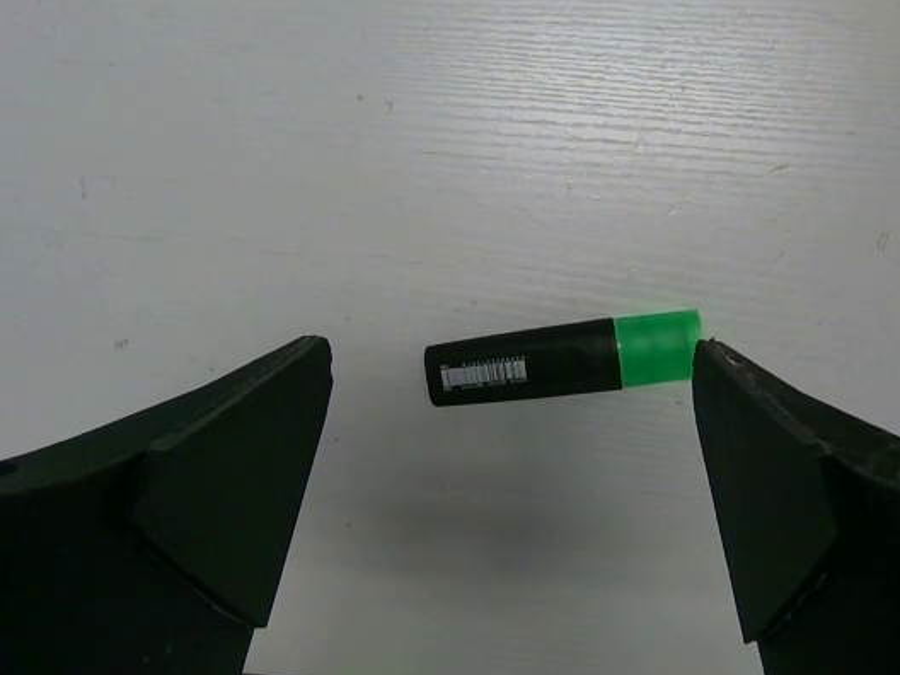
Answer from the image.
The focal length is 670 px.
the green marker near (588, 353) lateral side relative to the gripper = right
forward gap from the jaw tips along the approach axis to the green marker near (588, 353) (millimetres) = 54
